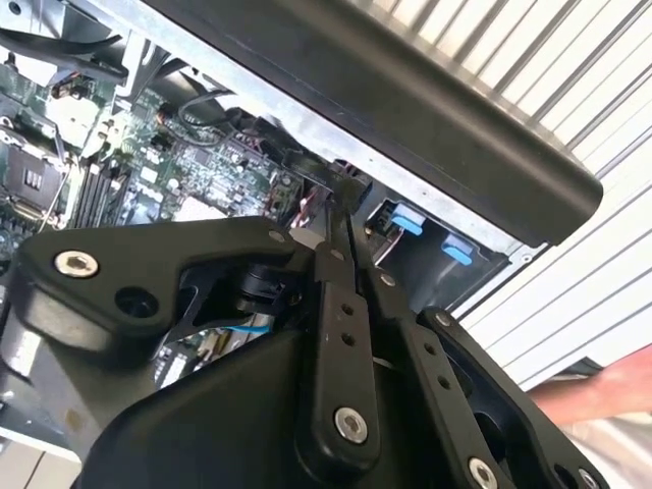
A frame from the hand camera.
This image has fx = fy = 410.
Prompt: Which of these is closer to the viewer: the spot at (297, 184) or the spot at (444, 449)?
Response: The spot at (444, 449)

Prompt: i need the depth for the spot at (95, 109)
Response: 333mm

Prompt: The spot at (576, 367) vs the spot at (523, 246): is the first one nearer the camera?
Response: No

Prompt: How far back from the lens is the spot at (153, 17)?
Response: 149mm

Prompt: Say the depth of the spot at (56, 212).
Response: 397mm

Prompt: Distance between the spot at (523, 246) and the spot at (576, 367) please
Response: 557mm

